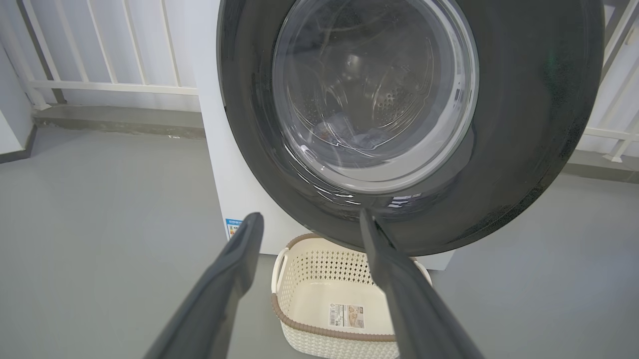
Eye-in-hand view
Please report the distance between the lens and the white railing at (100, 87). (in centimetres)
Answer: 113.9
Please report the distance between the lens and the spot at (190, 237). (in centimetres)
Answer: 70.2
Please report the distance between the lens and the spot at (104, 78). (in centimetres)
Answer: 113.7
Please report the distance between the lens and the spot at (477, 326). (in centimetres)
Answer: 51.8
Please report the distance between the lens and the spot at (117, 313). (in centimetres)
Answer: 50.6
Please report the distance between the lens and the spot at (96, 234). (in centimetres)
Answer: 68.4
